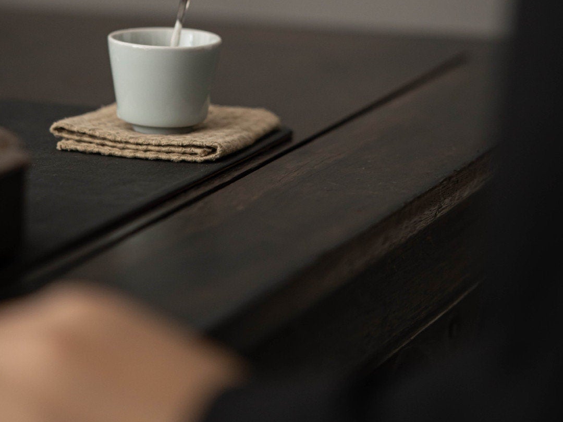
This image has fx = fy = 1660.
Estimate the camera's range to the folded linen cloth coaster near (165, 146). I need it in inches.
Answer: 26.4 inches
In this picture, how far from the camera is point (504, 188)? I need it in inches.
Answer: 16.4 inches
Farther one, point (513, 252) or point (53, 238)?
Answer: point (53, 238)
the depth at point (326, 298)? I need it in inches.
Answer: 22.3 inches
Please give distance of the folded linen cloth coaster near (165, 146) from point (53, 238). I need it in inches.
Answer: 4.3 inches
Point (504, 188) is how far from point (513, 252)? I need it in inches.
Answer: 0.6 inches
